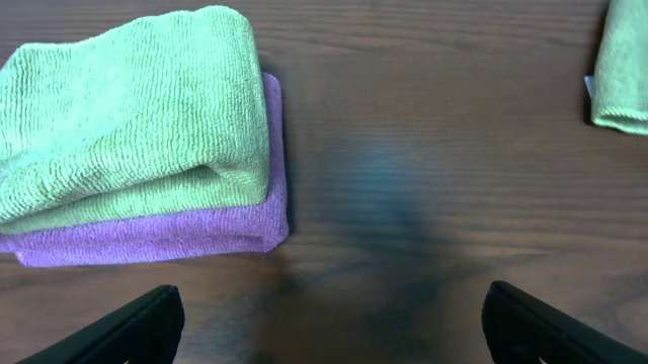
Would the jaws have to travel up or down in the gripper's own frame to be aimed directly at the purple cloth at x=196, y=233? Down
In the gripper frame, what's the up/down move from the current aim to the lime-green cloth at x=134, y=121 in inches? 1.4 inches up
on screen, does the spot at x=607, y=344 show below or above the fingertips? Below
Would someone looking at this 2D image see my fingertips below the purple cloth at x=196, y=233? Yes
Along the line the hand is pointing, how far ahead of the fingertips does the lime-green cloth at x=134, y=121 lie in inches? About 2.3 inches
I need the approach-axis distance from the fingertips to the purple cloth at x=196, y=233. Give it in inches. About 2.7 inches
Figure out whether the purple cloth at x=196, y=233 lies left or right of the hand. Left
